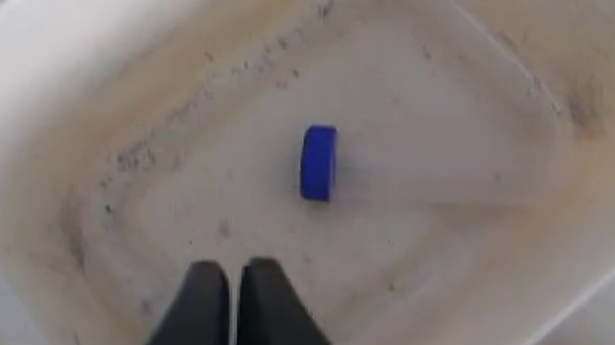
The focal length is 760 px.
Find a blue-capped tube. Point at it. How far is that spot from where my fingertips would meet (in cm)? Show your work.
Where the fingertips would meet: at (235, 315), depth ≈ 12.0 cm
Blue-capped tube: at (318, 164), depth ≈ 33.2 cm
Forward = object depth − fingertip depth = 33.2 − 12.0 = 21.2 cm
Right of the fingertips ≈ 3.5 cm
Down from the fingertips ≈ -0.9 cm
Total distance = √(forward² + right² + down²) = √(21.2² + 3.5² + (-0.9)²) = 21.5 cm
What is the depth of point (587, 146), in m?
0.330
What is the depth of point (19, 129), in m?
0.294
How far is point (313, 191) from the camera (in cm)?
33.6
